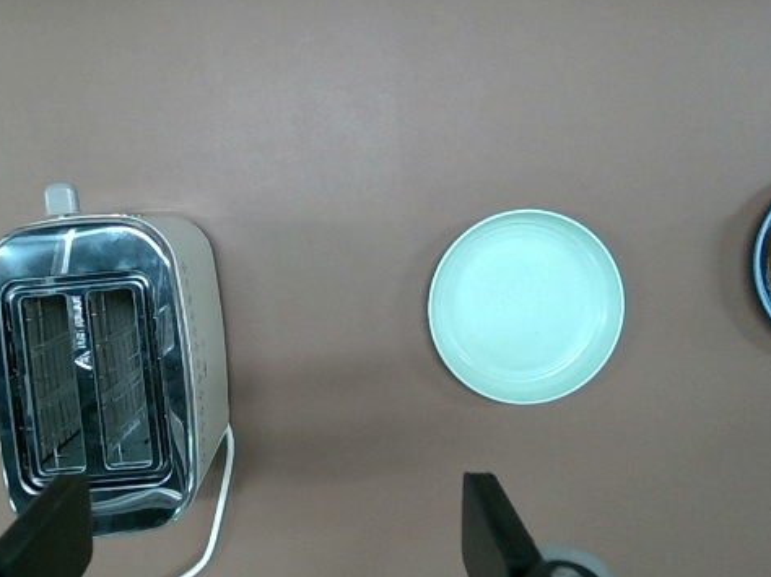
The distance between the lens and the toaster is 48.4 cm.
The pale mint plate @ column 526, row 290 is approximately 19.9 cm in width.
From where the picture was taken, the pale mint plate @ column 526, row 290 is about 64.9 cm away.
